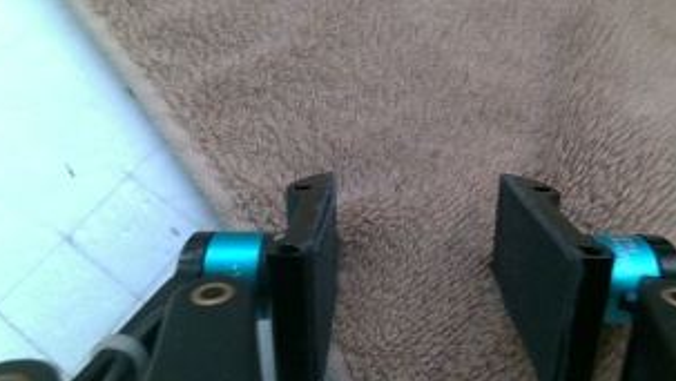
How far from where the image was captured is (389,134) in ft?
0.351

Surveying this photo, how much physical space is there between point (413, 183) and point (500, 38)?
0.059m

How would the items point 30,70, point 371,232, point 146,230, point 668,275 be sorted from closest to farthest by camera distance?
point 668,275
point 371,232
point 146,230
point 30,70

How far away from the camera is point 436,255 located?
9.3cm

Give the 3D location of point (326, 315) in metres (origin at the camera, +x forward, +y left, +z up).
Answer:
(0.081, 0.002, -0.021)

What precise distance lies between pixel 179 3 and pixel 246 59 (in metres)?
0.030

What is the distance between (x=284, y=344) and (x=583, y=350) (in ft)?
0.147

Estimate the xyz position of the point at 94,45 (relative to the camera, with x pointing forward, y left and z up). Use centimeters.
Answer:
(14.0, 6.8, 4.1)

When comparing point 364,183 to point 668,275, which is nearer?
point 668,275

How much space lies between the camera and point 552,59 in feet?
0.417

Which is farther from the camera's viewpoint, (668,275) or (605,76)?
(605,76)

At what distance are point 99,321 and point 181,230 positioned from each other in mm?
25

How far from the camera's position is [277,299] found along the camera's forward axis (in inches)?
2.87

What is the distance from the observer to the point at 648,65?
0.409ft

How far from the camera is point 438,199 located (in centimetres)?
9.8

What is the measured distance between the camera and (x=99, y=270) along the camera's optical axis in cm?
11.1

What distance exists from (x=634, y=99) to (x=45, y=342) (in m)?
0.147

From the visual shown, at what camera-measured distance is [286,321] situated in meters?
0.074

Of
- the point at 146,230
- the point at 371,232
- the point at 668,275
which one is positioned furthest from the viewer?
the point at 146,230

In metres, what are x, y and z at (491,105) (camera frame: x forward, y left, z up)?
(0.115, -0.037, 0.021)

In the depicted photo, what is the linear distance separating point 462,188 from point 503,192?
0.010 meters

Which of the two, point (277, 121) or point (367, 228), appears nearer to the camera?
point (367, 228)

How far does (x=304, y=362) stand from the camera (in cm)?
7.5
